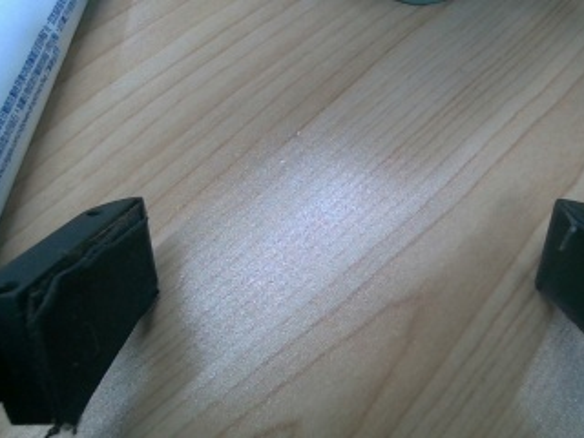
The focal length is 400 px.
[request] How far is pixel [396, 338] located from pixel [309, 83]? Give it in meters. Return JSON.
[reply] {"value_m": 0.078}
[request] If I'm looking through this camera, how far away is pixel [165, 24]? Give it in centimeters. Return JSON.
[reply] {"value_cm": 13.2}
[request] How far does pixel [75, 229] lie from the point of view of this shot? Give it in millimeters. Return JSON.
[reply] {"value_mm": 72}
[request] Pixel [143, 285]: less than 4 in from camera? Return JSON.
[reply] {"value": true}
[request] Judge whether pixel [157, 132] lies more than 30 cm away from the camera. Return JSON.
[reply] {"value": false}
